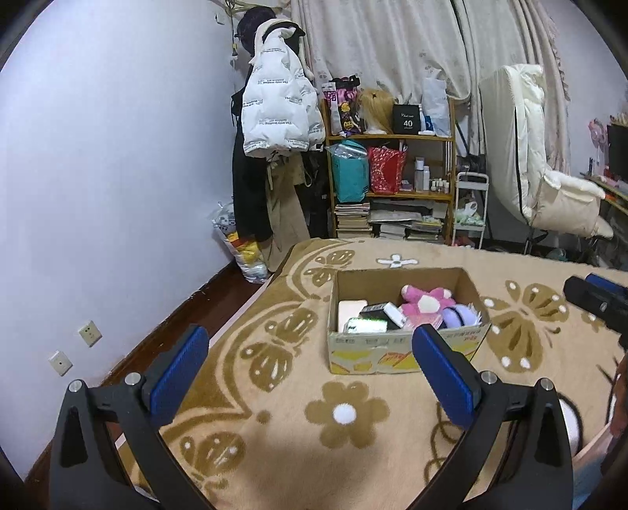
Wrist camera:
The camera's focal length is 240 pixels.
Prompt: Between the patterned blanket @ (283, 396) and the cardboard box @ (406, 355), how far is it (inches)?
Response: ~7.7 in

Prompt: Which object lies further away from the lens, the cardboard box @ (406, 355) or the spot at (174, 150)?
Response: the spot at (174, 150)

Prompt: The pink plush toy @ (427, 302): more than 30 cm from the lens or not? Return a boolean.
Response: true

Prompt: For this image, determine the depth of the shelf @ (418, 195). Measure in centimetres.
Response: ~120.6 cm

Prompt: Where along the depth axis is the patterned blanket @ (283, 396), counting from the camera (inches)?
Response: ~12.9 in

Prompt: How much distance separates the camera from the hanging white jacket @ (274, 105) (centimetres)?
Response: ~87.3 cm

